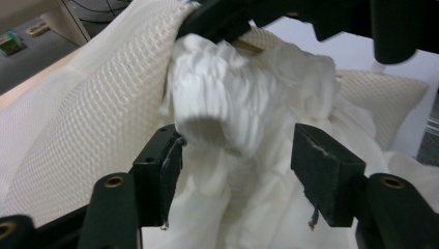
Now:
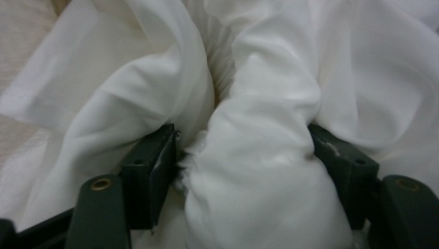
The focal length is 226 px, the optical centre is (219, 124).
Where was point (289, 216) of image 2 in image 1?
out of view
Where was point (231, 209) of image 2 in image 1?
out of view
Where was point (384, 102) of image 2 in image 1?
hidden
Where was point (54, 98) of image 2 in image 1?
hidden
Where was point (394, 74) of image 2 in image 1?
hidden
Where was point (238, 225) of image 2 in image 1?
out of view
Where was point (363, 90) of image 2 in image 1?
hidden
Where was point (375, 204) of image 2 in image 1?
on the gripper
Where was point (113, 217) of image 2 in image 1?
on the gripper
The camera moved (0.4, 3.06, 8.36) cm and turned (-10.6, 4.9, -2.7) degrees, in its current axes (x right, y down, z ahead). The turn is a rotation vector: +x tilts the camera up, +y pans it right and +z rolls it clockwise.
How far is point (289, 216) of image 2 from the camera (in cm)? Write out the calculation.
In image 1: out of view, so can't triangulate
Depth ≈ 6.8 cm
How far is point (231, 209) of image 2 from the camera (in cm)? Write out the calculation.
In image 1: out of view, so can't triangulate
Depth ≈ 7.0 cm
